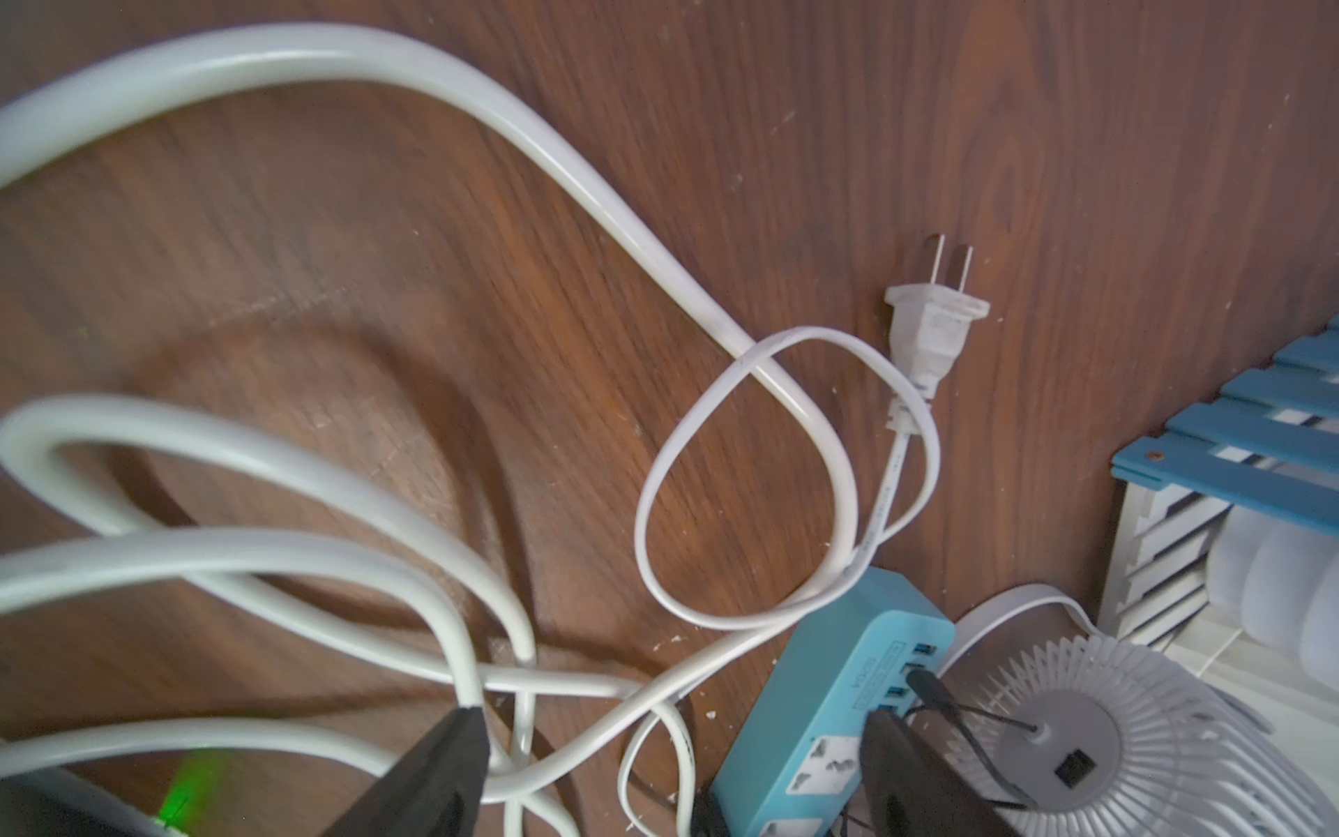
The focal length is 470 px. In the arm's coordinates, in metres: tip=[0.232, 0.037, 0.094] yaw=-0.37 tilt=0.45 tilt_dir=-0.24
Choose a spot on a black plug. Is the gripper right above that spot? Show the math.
Black plug: at (928, 685)
Going straight down, the gripper lands at: (574, 513)
Gap right in the image ~ 0.134 m
Gap up in the image ~ -0.090 m
Image right, in the arm's axes = (cos(yaw), sin(yaw)) = (cos(-0.37), sin(-0.37)) = (0.932, -0.362)
Image up, in the arm's axes = (-sin(yaw), cos(yaw)) = (0.362, 0.932)
Move = gap right * image right + gap up * image up = 0.134 * (0.932, -0.362) + (-0.090) * (0.362, 0.932) = (0.092, -0.132) m
Goal = tip + move = (0.232, 0.037) + (0.092, -0.132) = (0.324, -0.095) m
Length of the move = sqrt(0.092**2 + (-0.132)**2) = 0.161 m
Lined up (within 0.02 m)? 0.161 >= 0.02, so no
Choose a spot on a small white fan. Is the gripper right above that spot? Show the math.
Small white fan: at (1130, 732)
Going straight down, the gripper lands at: (574, 513)
Gap right in the image ~ 0.211 m
Gap up in the image ~ -0.109 m
Image right, in the arm's axes = (cos(yaw), sin(yaw)) = (cos(-0.37), sin(-0.37)) = (0.932, -0.362)
Image up, in the arm's axes = (-sin(yaw), cos(yaw)) = (0.362, 0.932)
Move = gap right * image right + gap up * image up = 0.211 * (0.932, -0.362) + (-0.109) * (0.362, 0.932) = (0.157, -0.178) m
Goal = tip + move = (0.232, 0.037) + (0.157, -0.178) = (0.389, -0.141) m
Length of the move = sqrt(0.157**2 + (-0.178)**2) = 0.237 m
Lined up (within 0.02 m)? 0.237 >= 0.02, so no
